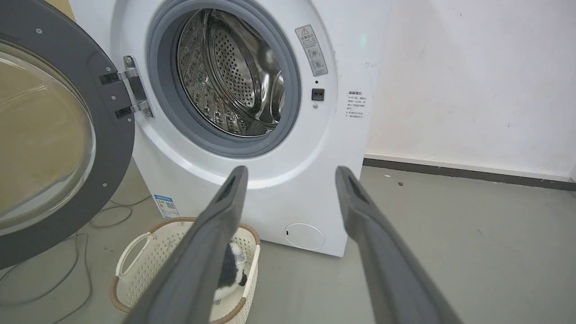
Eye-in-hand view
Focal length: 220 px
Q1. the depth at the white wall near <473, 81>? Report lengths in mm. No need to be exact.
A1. Roughly 701mm.

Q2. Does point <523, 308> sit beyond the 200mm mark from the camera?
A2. Yep.

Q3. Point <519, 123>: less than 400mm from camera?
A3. Nope.

